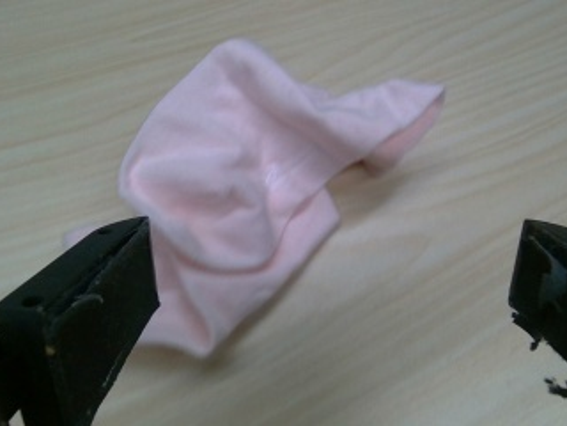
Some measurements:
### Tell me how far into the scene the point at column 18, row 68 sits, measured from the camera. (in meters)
It's about 0.231 m away.

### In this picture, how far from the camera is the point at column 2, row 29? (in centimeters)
It's roughly 24.6 cm from the lens.

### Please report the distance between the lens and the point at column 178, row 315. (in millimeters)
I'd estimate 163 mm.

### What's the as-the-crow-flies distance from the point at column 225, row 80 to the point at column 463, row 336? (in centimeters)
My estimate is 16.7 cm.

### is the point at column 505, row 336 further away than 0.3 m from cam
no

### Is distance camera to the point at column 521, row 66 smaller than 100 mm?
no

